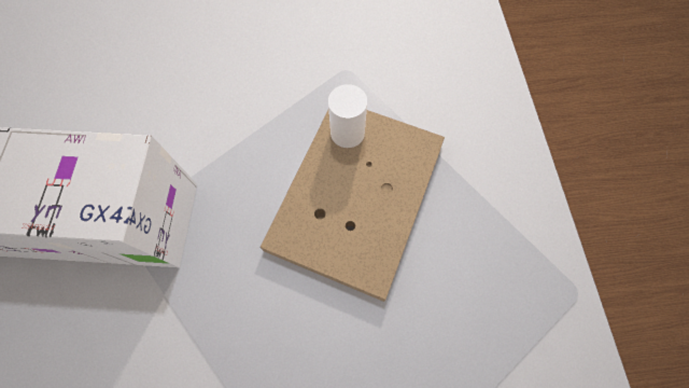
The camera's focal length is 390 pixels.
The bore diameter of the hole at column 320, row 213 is 11 millimeters.
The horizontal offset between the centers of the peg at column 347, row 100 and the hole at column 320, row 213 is 90 millimeters.
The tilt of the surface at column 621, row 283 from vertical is 90 degrees.
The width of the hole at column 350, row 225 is 10 millimeters.
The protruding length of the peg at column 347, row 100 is 56 millimeters.
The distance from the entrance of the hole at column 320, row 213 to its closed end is 14 millimeters.
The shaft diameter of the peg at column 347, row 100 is 35 millimeters.
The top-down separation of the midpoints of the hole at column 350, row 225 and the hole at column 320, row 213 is 31 millimeters.
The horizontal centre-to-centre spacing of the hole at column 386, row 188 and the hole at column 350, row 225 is 51 millimeters.
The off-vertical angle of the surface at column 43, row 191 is 90 degrees.
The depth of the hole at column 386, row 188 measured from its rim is 3 millimeters.
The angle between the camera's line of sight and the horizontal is 69 degrees.
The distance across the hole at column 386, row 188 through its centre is 11 millimeters.
